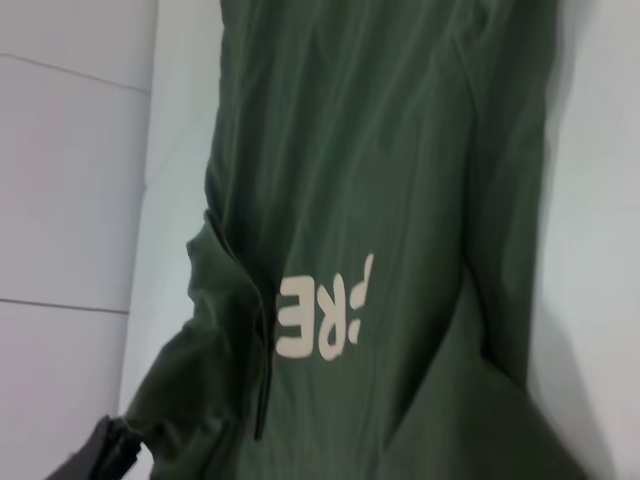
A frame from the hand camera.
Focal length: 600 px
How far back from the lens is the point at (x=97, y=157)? Roughly 40.1 in
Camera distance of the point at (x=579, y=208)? Roughly 8.9 in
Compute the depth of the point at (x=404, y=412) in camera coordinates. Roughly 10.7 in
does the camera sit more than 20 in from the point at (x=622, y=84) No
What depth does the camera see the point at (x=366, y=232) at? Roughly 13.8 in
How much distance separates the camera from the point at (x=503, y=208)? Roughly 10.0 in
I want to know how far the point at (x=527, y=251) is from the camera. Roughly 9.5 in
